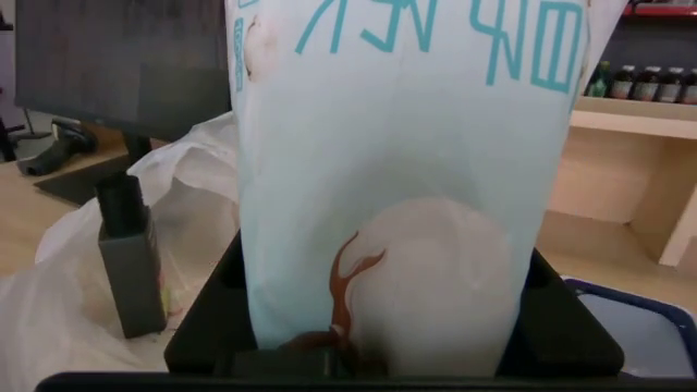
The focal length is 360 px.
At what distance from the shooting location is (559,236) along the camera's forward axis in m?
0.470

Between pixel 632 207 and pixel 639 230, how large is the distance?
0.038 metres

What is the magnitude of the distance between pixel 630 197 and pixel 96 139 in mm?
922

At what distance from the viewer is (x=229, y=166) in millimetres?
352

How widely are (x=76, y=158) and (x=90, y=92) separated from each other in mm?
225

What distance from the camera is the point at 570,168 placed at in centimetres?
49.9

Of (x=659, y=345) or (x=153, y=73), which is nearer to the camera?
(x=659, y=345)

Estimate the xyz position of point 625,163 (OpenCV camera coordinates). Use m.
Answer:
(0.374, -0.046, 0.472)

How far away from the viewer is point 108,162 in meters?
0.635

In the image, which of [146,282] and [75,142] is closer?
[146,282]

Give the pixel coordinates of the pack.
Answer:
(403,163)

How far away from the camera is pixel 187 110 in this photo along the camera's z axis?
1.408ft

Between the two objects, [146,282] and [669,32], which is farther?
[669,32]

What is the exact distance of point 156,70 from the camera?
0.446m

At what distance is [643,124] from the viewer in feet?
1.260

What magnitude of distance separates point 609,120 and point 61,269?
55.2 centimetres

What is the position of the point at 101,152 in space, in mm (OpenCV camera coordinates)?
(-482, -89, 699)

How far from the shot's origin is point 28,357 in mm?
229
